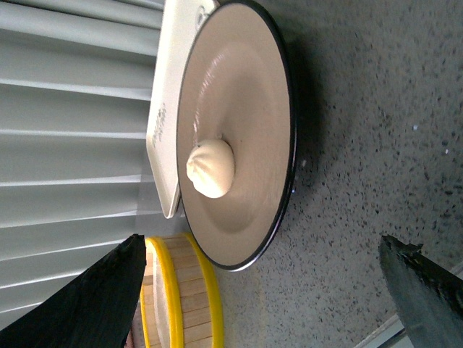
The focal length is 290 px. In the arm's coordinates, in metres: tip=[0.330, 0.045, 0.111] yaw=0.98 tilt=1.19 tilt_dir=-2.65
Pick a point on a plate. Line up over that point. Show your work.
Plate: at (236, 97)
Spot straight below the gripper: (425, 220)
Error right in the image ≈ -0.160 m
Error up in the image ≈ 0.084 m
Image right, in the arm's axes = (cos(yaw), sin(yaw)) = (cos(0.98), sin(0.98)) = (0.557, 0.830)
Image up, in the arm's axes = (-sin(yaw), cos(yaw)) = (-0.830, 0.557)
Move = error right × image right + error up × image up = -0.160 × (0.557, 0.830) + 0.084 × (-0.830, 0.557) = (-0.159, -0.086) m
Target = tip + move = (0.330, 0.045) + (-0.159, -0.086) = (0.171, -0.041) m
Length of the move = √((-0.159)² + (-0.086)²) = 0.181 m
Lined up before the move (within 0.02 m)? 0.181 ≥ 0.02, so no
